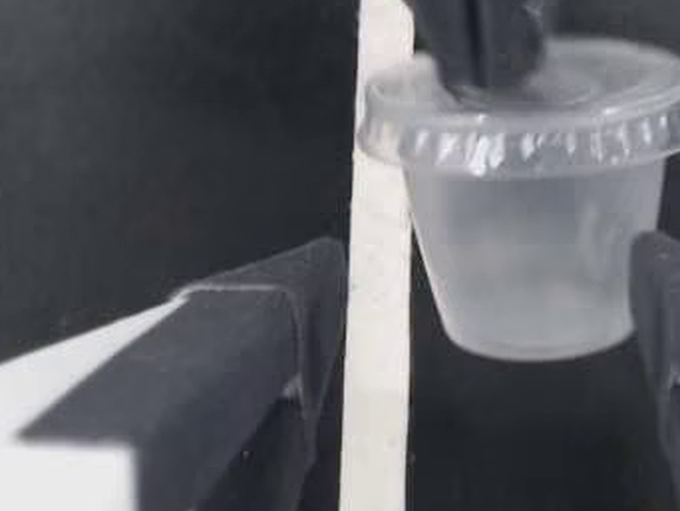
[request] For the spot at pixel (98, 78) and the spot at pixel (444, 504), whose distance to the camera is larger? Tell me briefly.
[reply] The farther one is the spot at pixel (98, 78).
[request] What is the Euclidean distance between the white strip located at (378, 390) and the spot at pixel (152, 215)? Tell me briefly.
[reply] roughly 4.3 cm
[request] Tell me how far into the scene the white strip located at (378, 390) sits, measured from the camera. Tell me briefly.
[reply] The camera is 18.0 cm from the white strip located at (378, 390).
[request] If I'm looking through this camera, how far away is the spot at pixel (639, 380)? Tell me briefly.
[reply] Looks like 17.7 cm.
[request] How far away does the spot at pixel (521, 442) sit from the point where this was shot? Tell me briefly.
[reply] Roughly 17.5 cm.
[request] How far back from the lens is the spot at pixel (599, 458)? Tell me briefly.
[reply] The spot at pixel (599, 458) sits about 17.4 cm away.
